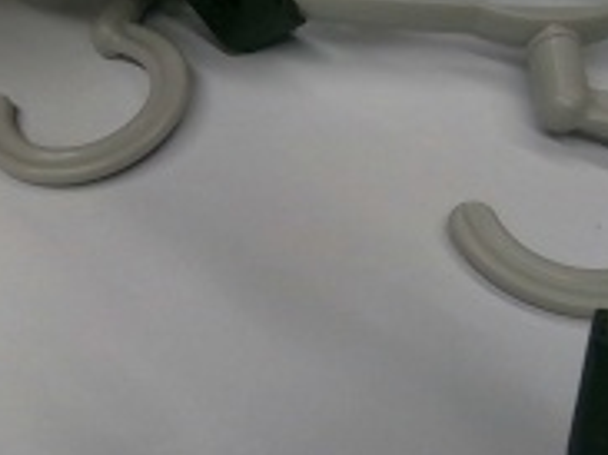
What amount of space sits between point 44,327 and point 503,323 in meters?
0.103

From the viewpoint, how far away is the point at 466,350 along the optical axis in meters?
0.159

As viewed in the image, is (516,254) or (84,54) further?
(84,54)

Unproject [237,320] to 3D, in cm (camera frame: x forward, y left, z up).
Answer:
(16.3, 1.5, -2.1)

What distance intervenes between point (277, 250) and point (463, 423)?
0.058 m

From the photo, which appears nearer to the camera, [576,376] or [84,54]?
[576,376]

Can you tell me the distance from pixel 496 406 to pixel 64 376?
3.60 inches

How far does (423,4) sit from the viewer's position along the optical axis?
220 millimetres

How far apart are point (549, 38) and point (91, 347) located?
0.147m

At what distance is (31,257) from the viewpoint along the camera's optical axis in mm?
174

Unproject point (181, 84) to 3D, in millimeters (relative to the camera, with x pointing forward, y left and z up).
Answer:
(207, 36, 41)

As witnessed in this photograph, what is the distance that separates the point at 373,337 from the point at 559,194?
0.201 ft

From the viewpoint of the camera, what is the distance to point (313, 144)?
19.8 cm

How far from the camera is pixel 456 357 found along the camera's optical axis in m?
0.158

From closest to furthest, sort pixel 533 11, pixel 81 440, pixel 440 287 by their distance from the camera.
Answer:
pixel 81 440 → pixel 440 287 → pixel 533 11

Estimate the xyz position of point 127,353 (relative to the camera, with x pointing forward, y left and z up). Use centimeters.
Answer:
(15.7, 4.0, -2.8)

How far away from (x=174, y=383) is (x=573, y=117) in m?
0.121

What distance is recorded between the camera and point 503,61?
21.7 cm

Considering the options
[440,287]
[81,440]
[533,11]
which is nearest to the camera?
[81,440]

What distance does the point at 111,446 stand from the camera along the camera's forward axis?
143mm

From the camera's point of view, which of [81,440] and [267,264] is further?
[267,264]

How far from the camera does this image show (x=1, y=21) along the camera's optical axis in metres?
0.237

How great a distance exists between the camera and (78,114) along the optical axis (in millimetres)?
207
